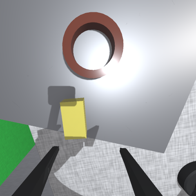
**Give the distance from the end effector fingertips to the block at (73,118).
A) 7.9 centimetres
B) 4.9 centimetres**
A

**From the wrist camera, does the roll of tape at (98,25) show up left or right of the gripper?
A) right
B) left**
A

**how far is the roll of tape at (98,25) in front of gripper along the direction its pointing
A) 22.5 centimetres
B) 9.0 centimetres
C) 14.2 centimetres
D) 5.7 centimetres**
B

